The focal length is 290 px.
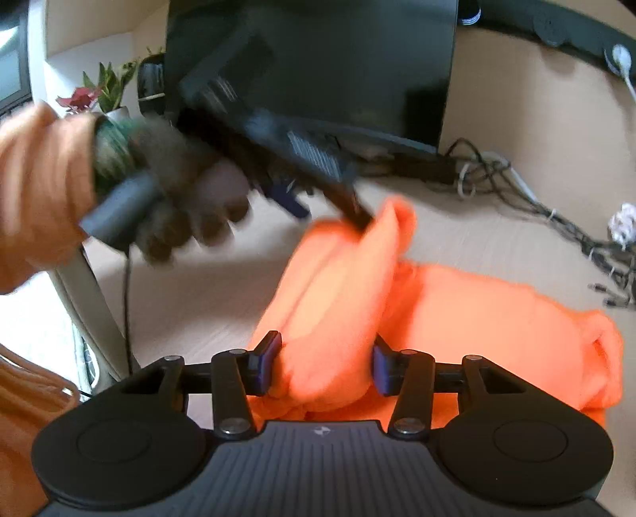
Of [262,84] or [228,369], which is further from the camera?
[262,84]

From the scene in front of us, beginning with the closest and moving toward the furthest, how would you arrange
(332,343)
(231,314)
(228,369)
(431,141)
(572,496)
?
1. (572,496)
2. (228,369)
3. (332,343)
4. (231,314)
5. (431,141)

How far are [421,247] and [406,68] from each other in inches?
9.08

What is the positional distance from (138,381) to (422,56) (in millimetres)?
417

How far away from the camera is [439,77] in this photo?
314 millimetres

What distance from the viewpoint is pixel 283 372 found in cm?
12.2

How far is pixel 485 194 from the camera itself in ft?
1.800

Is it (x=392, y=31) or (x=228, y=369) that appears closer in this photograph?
(x=228, y=369)

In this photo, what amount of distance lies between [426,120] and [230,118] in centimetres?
27.6

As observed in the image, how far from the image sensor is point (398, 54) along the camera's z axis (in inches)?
12.54

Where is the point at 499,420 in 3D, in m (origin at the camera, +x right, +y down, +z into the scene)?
(0.035, 0.030, 0.060)

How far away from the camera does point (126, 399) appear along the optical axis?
0.205 feet

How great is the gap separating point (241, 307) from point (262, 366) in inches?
6.43

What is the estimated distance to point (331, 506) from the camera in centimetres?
4.2

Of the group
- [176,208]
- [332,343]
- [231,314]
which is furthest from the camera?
[231,314]

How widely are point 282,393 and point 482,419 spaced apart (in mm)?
82

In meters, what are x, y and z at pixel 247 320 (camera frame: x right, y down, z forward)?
(-0.078, 0.029, 0.249)

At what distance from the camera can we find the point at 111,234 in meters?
0.164

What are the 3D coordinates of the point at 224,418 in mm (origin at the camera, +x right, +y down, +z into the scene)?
(-27, 30, 64)

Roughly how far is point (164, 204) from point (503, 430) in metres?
0.211

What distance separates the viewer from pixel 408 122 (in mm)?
361

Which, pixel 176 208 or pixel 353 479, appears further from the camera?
pixel 176 208

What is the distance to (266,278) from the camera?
29.9 centimetres
